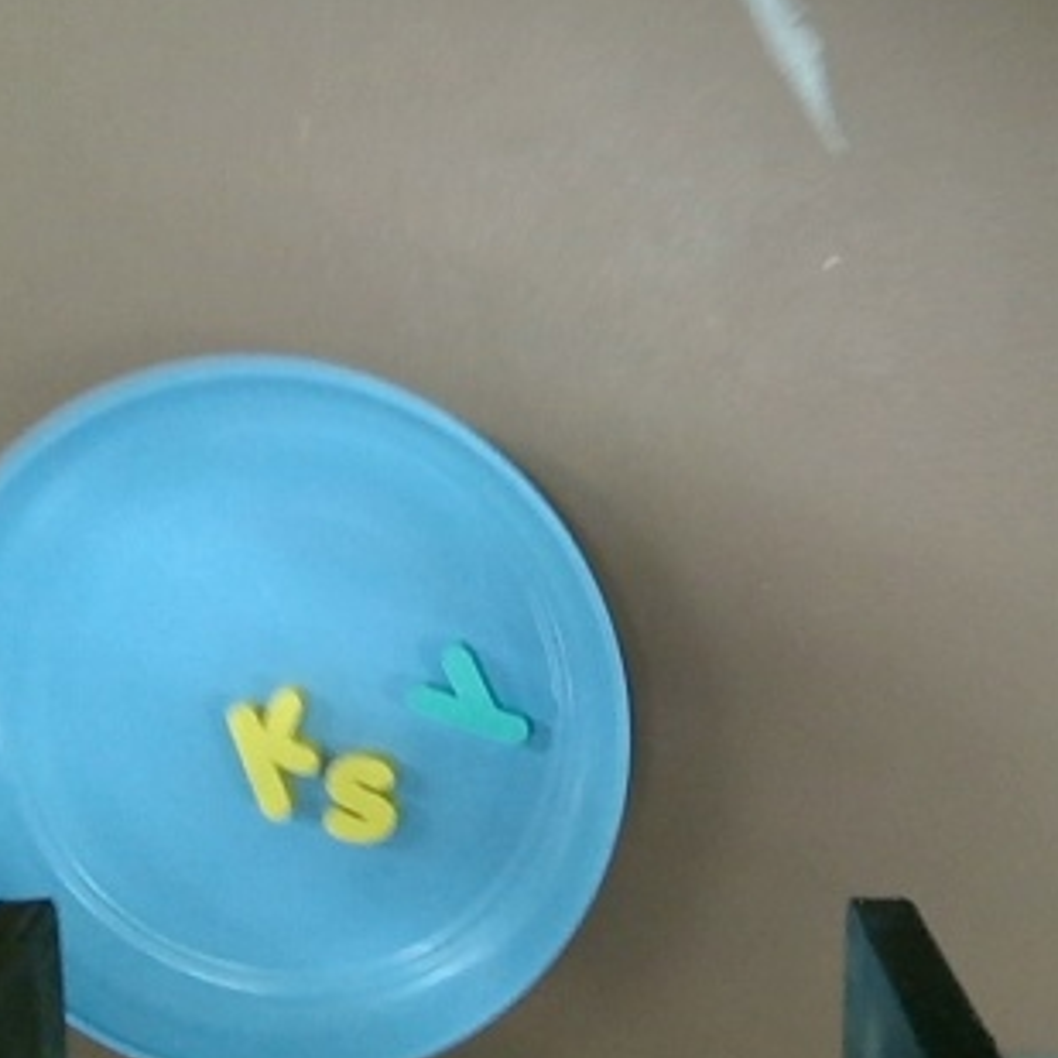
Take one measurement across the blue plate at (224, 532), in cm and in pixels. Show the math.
True size ≈ 20.0 cm
Edge pixels: (9, 452), (529, 987)
Apparent size = √((529 - 9)² + (987 - 452)²) = 746 px
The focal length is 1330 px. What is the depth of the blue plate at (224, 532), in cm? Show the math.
Distance from the camera = focal length × true size / apparent size = 1330 × 20.0 / 746 = 35.7 cm
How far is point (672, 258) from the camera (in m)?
0.364
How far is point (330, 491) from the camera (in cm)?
36.2
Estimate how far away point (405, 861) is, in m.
0.371
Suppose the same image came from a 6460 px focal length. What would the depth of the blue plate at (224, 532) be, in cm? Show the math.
Distance from the camera = focal length × true size / apparent size = 6460 × 20.0 / 746 = 173.2 cm
